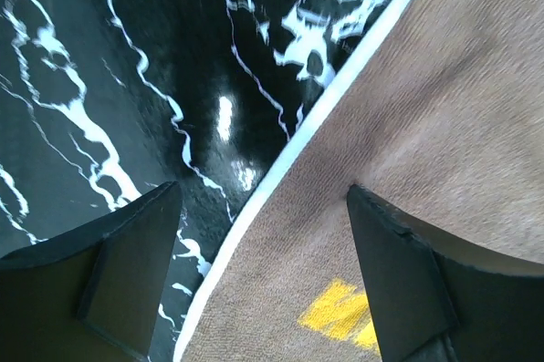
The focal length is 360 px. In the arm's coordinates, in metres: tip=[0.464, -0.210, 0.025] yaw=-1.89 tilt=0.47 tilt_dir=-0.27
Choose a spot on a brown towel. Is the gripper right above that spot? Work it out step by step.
Brown towel: pixel (446, 122)
Spot straight below the gripper: (264, 182)
Gap right in the image ≈ 0.073 m
Gap up in the image ≈ 0.030 m
Image right, in the arm's axes = (cos(yaw), sin(yaw)) = (cos(-1.89), sin(-1.89)) = (-0.314, -0.949)
Image up, in the arm's axes = (-sin(yaw), cos(yaw)) = (0.949, -0.314)
Move = gap right × image right + gap up × image up = 0.073 × (-0.314, -0.949) + 0.030 × (0.949, -0.314) = (0.006, -0.079) m
New position = tip + move = (0.464, -0.210) + (0.006, -0.079) = (0.470, -0.289) m
Distance to move = √(0.006² + (-0.079)²) = 0.079 m
Lined up (within 0.02 m)? 0.079 ≥ 0.02, so no
